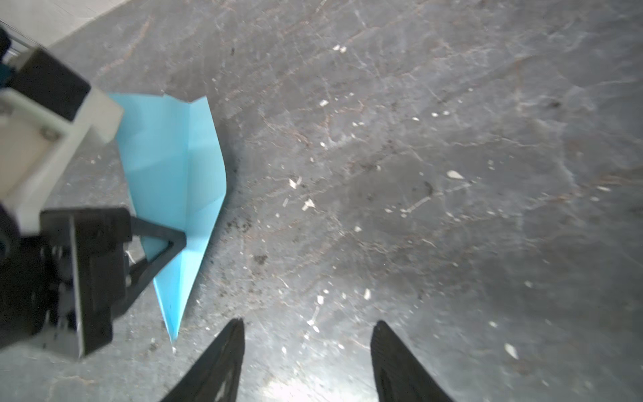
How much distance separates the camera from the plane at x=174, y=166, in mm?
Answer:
202mm.
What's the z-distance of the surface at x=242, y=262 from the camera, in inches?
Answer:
8.2in.
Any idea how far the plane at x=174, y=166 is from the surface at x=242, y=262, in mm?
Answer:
101mm.
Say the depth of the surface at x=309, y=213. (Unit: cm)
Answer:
19.4cm.
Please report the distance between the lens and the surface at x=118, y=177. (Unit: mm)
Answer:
300mm.
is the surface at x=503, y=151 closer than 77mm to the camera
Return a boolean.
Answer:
False
